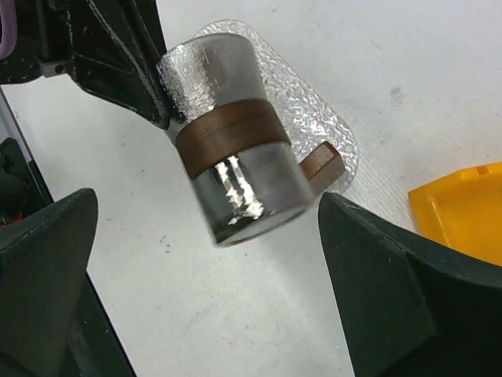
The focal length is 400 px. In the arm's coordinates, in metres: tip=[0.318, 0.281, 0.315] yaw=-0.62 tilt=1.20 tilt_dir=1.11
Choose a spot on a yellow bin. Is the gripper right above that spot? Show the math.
Yellow bin: at (479, 210)
Going straight down, the gripper lands at: (254, 221)
Offset right in the image ≈ 0.154 m
Offset up in the image ≈ 0.032 m
Image right, in the arm's axes = (cos(yaw), sin(yaw)) = (cos(-0.62), sin(-0.62)) = (0.814, -0.581)
Image up, in the arm's axes = (-sin(yaw), cos(yaw)) = (0.581, 0.814)
Move = offset right × image right + offset up × image up = 0.154 × (0.814, -0.581) + 0.032 × (0.581, 0.814) = (0.144, -0.063) m
Goal = tip + move = (0.318, 0.281) + (0.144, -0.063) = (0.462, 0.218) m
Length of the move = √(0.144² + (-0.063)²) = 0.157 m
Lined up (within 0.02 m)? 0.157 ≥ 0.02, so no
